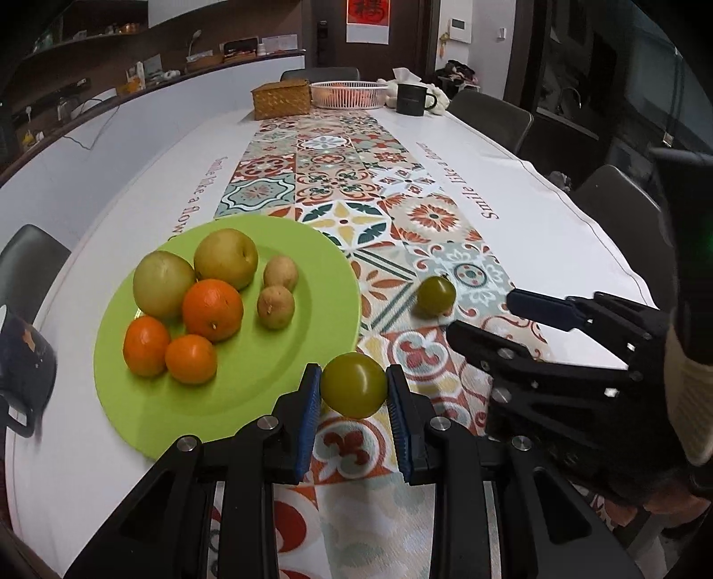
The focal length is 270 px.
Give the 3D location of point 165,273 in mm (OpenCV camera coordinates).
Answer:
(-122, -19, 147)

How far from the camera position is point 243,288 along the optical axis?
8.01 inches

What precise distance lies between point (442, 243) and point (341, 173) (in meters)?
0.183

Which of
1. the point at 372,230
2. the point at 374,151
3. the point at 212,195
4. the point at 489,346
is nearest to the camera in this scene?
the point at 489,346

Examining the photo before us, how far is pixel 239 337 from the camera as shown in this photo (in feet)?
0.581

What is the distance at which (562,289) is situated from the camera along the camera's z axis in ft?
0.723

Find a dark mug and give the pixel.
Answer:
(25, 374)

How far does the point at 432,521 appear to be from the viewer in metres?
0.109

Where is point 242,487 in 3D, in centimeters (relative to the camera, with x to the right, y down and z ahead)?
(-2.7, 4.4, 5.1)

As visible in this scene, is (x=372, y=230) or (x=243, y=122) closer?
(x=372, y=230)

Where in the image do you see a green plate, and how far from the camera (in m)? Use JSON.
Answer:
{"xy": [232, 401], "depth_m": 0.146}

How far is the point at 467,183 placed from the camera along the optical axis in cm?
34.9

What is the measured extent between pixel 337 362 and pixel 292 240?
0.141m

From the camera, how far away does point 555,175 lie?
1544mm

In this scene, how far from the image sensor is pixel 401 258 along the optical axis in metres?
0.237

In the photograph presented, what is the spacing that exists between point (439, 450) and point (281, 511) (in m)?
0.103

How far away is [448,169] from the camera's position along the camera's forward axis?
37.9 cm

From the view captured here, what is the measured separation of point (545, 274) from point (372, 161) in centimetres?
29.4

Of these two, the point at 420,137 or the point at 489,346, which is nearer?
the point at 489,346

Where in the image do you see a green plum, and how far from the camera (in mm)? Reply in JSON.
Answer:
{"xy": [353, 384], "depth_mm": 105}
